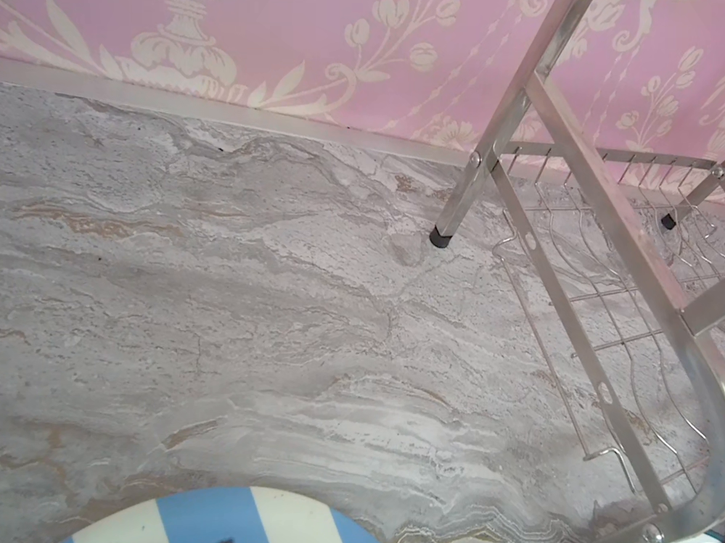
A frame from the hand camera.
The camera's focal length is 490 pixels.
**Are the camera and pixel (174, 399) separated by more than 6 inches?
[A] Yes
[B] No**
[A] Yes

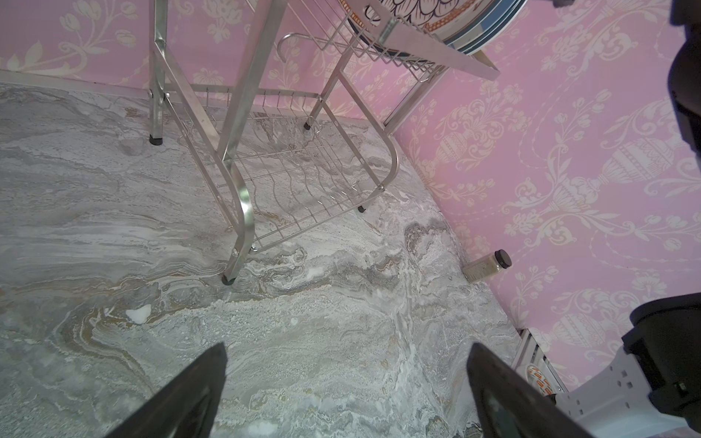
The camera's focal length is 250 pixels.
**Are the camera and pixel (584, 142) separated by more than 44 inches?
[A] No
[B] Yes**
[A] No

